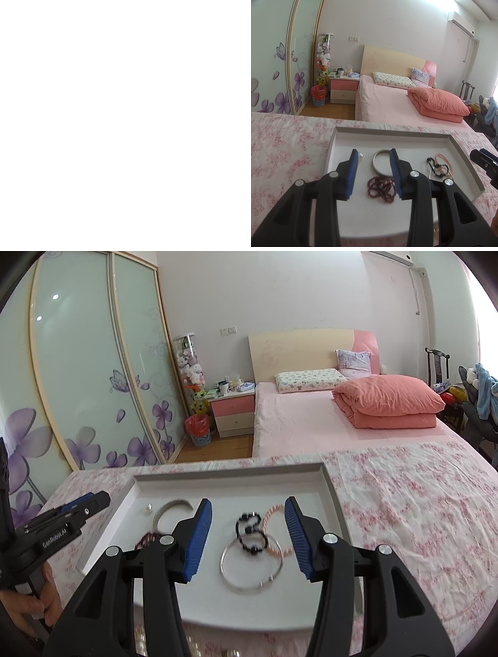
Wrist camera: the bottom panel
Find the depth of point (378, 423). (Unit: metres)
0.875 metres.
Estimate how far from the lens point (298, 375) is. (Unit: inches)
65.5 inches.
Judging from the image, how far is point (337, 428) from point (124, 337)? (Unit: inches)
64.4 inches.
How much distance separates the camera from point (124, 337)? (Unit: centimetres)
105.2 centimetres.
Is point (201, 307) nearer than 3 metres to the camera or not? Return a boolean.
True
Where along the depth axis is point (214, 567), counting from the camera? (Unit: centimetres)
18.2 centimetres.
